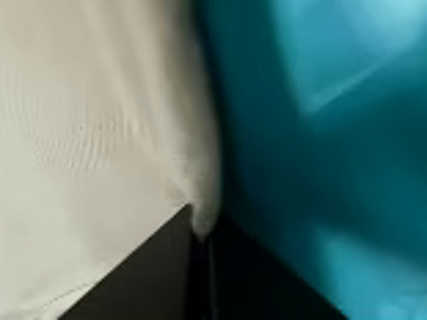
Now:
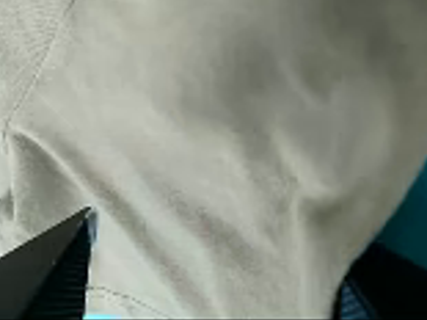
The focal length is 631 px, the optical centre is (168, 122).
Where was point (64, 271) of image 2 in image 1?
on the gripper
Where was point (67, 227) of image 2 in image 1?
on the gripper
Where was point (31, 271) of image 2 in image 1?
on the gripper
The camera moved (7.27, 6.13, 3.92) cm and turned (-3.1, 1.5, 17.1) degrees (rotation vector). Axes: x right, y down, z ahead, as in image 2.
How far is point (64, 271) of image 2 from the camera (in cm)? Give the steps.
Same point in image 1: it moves with the camera, so can't triangulate
Estimated depth ~ 13.4 cm
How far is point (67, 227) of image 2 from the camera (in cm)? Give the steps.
Same point in image 1: it moves with the camera, so can't triangulate
Estimated depth ~ 15.0 cm
